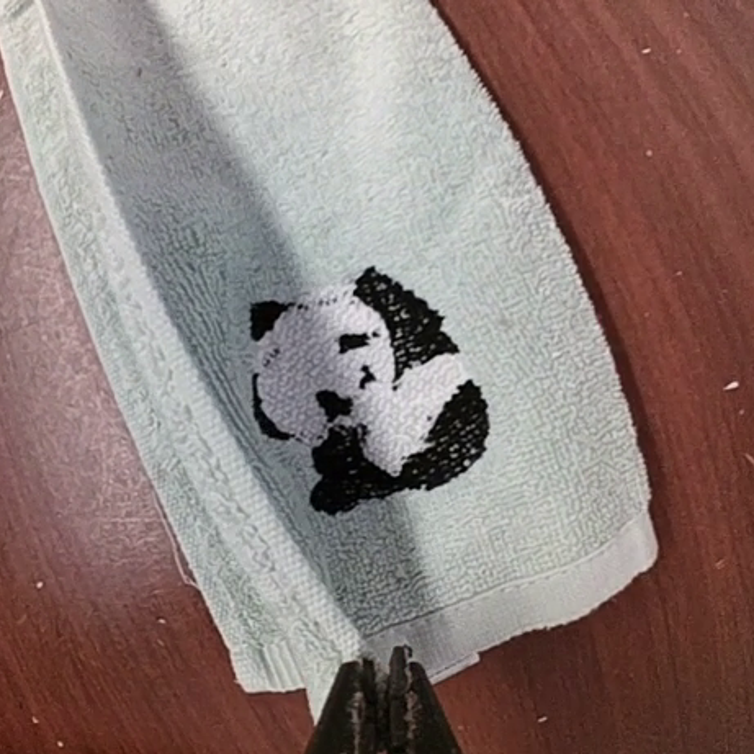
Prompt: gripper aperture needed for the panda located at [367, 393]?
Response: 52 mm

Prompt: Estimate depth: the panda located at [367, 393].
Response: 137 mm

